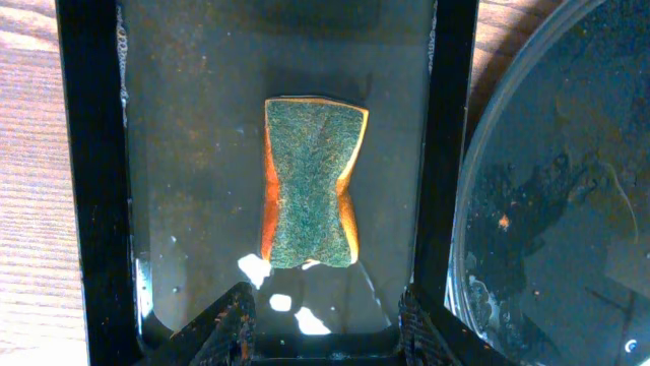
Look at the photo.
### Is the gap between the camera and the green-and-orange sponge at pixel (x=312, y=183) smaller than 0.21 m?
Yes.

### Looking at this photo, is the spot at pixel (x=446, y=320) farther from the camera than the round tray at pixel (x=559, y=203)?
No.

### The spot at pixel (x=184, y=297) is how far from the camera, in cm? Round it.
~20 cm.

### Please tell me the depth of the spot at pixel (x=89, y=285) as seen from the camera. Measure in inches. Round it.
~6 in.

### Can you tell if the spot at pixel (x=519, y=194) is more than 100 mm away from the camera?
Yes.

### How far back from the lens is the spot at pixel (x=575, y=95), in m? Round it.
~0.20 m.

